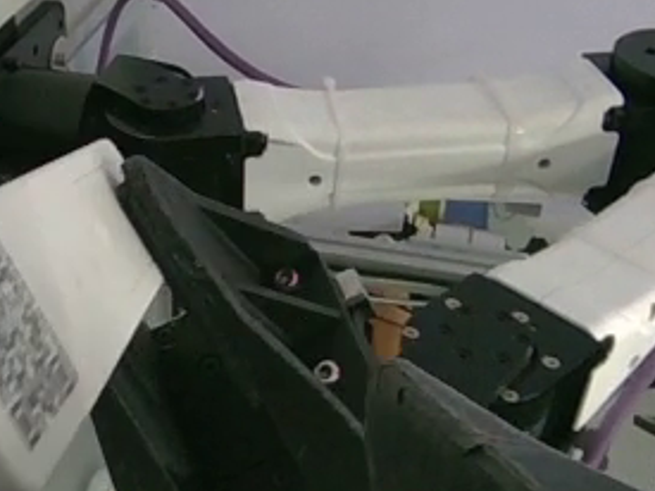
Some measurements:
### From where the camera stands, is the point at x=339, y=454 or the point at x=48, y=468 closer?
point at x=48, y=468

### From where the camera stands, is the point at x=610, y=303 or the point at x=48, y=311 closer?
point at x=48, y=311

### From where the camera stands, is the point at x=60, y=358 or the point at x=160, y=458 closer?
point at x=60, y=358

### Give me the range from the camera to the point at x=441, y=439. Measure in centimetres.
11.5

